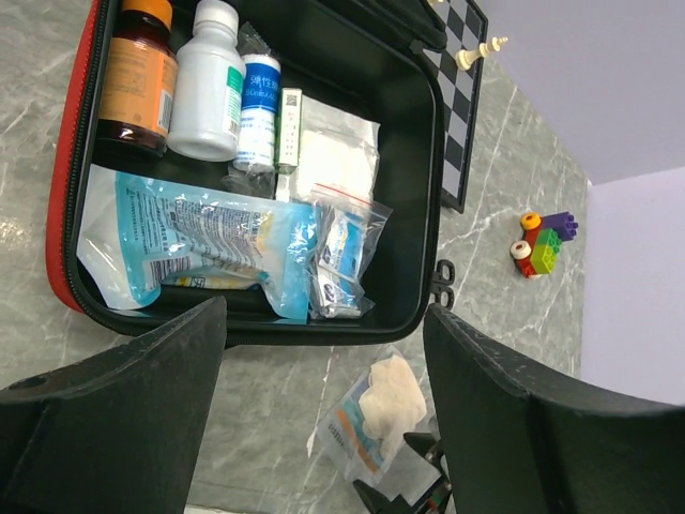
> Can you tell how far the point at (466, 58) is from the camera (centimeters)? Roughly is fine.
54
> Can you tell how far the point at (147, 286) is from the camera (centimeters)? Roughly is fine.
25
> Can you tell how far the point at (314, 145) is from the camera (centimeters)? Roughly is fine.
34
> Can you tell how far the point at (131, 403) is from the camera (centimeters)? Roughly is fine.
8
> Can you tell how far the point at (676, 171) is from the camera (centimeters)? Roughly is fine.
80
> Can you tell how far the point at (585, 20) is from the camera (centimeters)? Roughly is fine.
57
